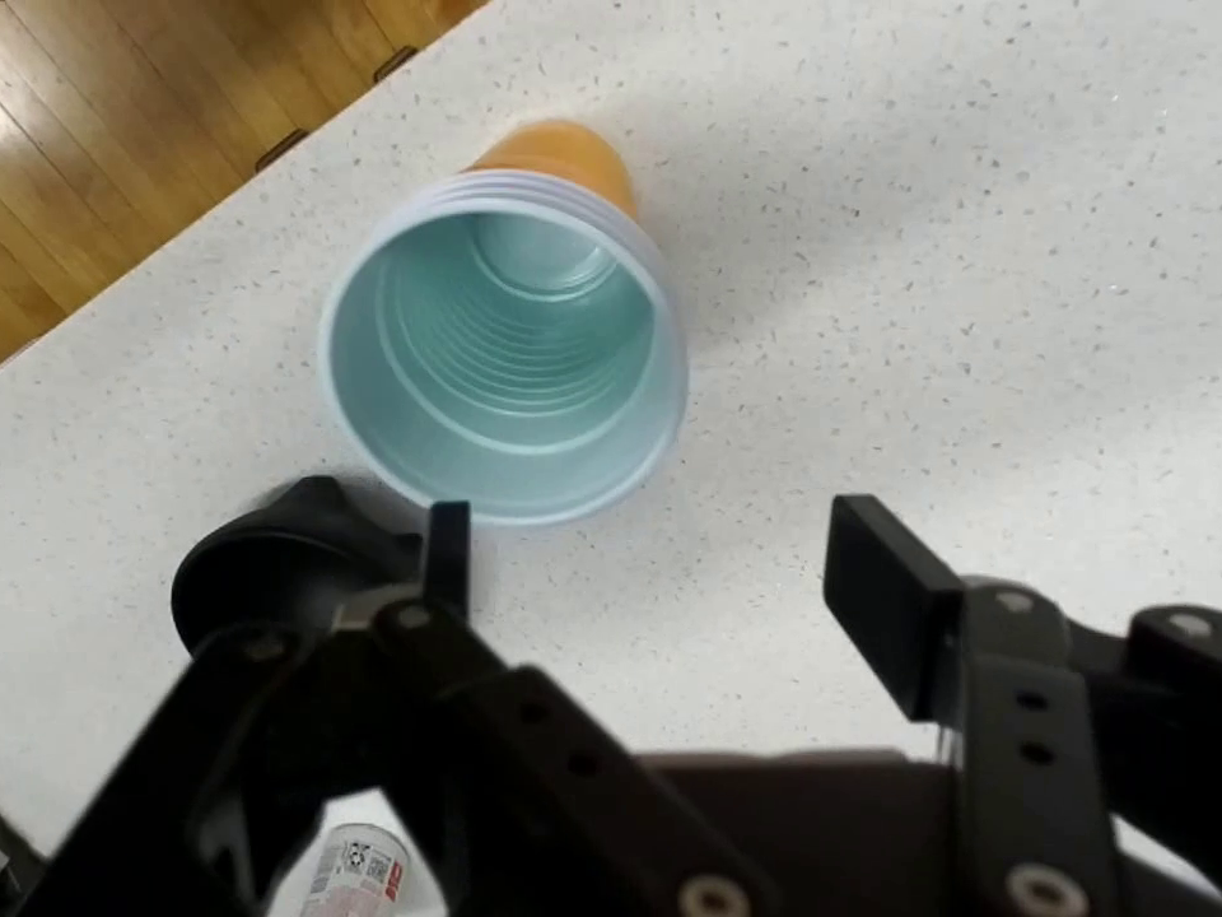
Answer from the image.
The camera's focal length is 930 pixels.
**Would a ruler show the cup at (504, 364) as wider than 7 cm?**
yes

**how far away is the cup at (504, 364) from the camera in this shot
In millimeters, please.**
308 mm

